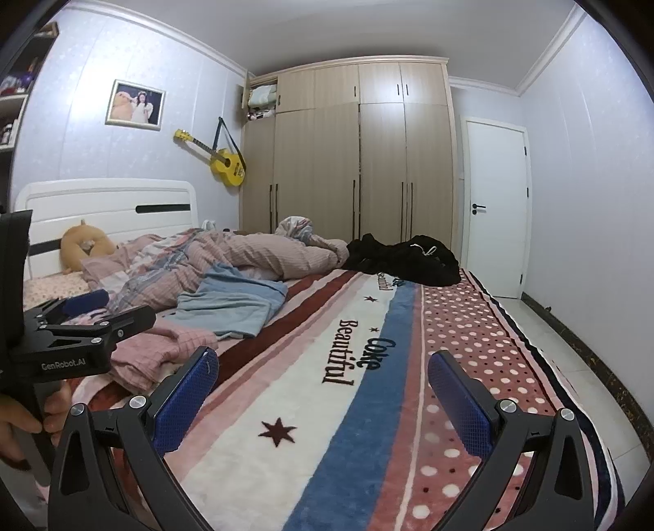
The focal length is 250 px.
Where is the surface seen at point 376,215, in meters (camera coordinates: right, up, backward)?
(0.479, 0.544, -2.093)

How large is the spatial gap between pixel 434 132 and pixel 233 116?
6.575 feet

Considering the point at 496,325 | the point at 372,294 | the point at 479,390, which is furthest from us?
the point at 372,294

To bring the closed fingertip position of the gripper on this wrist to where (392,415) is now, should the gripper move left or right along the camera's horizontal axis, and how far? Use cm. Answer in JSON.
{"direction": "right", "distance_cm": 10.3}

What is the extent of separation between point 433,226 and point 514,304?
1.38m

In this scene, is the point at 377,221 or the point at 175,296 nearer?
the point at 175,296

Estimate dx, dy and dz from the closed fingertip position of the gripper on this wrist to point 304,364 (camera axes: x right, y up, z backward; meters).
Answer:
(-0.032, -0.130, -0.333)

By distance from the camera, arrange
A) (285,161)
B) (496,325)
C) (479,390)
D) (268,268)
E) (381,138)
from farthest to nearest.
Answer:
(285,161), (381,138), (268,268), (496,325), (479,390)

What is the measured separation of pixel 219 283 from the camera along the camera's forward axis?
0.76 m

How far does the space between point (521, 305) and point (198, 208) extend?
340.8 centimetres

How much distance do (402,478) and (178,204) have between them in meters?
2.00

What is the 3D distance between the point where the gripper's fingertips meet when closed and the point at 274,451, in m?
0.23

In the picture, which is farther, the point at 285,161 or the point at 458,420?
the point at 285,161

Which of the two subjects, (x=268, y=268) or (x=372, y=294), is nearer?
(x=372, y=294)

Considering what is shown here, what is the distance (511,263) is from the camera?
7.387 ft

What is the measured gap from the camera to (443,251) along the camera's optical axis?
104.7cm

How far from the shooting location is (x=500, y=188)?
6.907 ft

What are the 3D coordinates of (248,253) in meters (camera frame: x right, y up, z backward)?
(-0.288, 0.098, -0.974)

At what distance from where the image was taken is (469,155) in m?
2.14

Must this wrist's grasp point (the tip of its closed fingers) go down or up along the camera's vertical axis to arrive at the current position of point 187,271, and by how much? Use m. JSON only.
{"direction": "up", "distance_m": 0.058}

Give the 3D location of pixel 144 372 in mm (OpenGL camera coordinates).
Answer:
(-268, -143, -292)

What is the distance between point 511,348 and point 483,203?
7.936 ft

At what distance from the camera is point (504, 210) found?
2.15 m

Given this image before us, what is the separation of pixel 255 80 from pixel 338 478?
318.3cm

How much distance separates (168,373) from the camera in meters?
0.34

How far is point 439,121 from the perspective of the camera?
170.6cm

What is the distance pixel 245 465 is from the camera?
22.7cm
